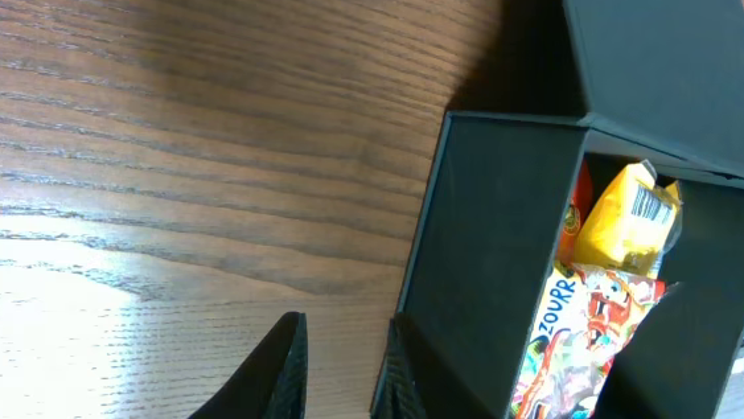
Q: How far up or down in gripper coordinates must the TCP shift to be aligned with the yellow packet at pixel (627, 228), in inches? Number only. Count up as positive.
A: -2.2
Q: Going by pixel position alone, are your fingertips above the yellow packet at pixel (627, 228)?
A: no
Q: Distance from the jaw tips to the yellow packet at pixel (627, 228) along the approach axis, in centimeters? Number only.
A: 13.2
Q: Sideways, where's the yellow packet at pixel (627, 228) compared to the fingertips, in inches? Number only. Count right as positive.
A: +6.2
